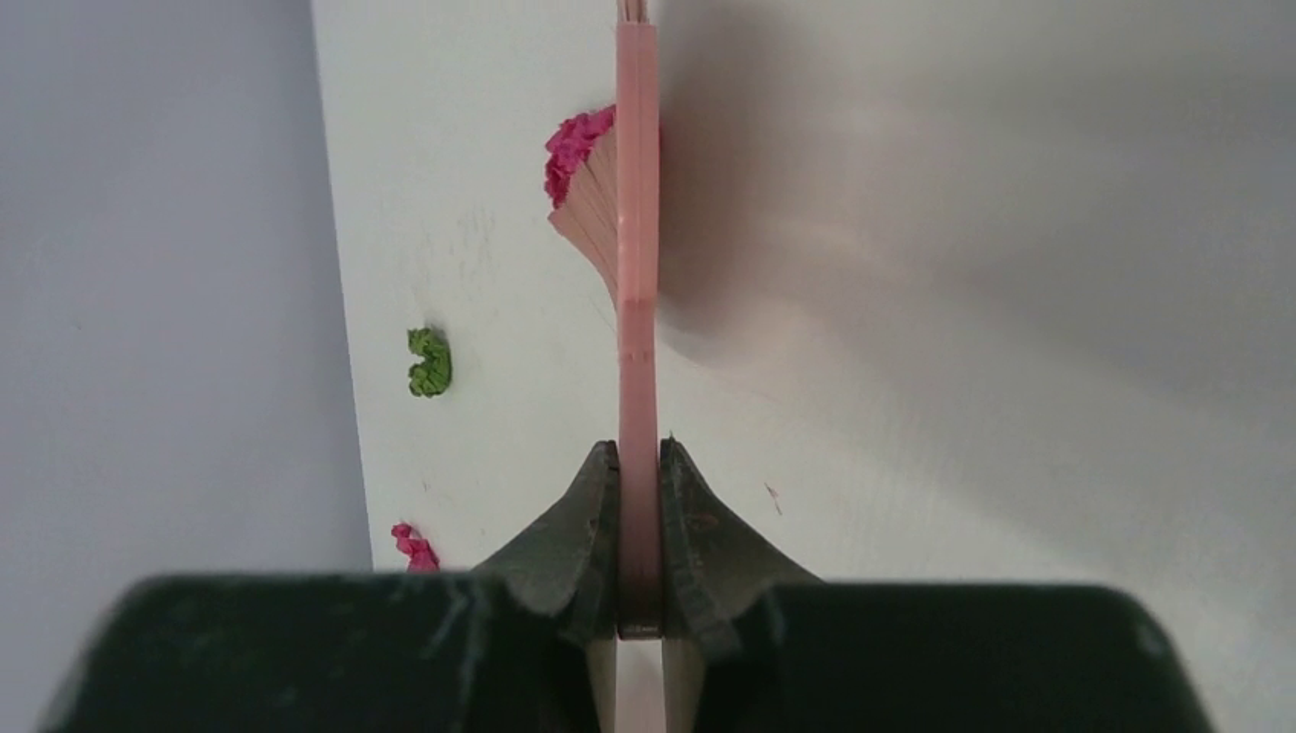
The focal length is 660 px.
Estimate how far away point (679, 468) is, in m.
0.117
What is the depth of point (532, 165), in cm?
31.0
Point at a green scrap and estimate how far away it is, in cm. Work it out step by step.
Pixel: (430, 373)
Edge pixels: (428, 328), (431, 395)
Size in the image = √((431 - 428)² + (395 - 328)²) = 67 px
Physical size ≈ 4.4 cm
Distance = focal length × physical size / size in the image = 660 × 4.4 / 67 = 43.3 cm
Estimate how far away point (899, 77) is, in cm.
17.3
